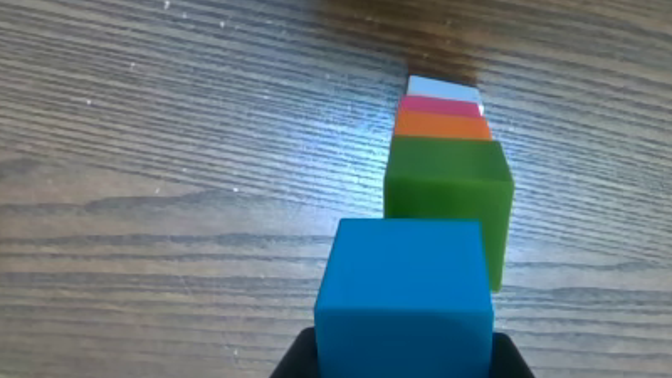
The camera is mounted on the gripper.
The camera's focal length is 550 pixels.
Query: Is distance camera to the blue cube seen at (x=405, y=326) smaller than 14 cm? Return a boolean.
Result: true
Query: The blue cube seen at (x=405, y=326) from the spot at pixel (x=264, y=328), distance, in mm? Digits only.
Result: 187
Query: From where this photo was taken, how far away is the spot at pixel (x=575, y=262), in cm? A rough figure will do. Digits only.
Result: 22
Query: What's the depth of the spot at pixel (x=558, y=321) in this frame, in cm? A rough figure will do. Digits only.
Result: 23
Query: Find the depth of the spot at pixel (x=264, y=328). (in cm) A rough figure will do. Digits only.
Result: 26
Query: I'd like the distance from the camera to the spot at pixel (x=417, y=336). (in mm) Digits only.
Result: 79
